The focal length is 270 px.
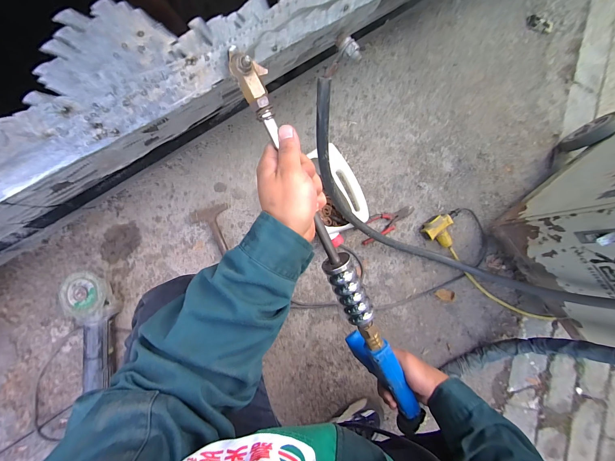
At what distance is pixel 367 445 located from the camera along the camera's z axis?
307 millimetres

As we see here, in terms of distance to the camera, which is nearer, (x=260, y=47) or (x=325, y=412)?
(x=260, y=47)

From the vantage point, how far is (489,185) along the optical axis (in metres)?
0.817

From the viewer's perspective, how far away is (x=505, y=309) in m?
0.786

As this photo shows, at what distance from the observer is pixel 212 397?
26.3cm

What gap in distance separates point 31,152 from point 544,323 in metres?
1.166

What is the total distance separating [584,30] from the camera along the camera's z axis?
0.935 meters

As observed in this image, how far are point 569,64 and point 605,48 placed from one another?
192 mm

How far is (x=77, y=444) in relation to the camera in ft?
0.673

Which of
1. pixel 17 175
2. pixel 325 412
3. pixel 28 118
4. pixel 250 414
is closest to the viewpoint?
pixel 28 118

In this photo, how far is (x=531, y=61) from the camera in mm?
895

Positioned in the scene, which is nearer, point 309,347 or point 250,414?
point 250,414

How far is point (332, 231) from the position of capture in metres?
0.686

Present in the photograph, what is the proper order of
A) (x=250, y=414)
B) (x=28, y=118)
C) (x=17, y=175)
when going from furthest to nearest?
(x=250, y=414), (x=17, y=175), (x=28, y=118)

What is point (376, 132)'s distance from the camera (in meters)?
0.793

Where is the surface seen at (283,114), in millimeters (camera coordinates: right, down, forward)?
(-68, -330, 763)

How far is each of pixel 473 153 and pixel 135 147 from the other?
885 millimetres

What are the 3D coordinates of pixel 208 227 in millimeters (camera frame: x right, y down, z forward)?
(-254, -9, 692)

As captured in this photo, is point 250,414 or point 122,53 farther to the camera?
point 250,414

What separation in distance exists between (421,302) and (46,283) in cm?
96.6

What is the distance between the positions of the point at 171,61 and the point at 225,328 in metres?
0.259

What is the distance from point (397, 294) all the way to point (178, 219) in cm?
62.3

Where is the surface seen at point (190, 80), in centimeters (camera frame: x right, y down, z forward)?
(-12.0, -15.4, 27.5)
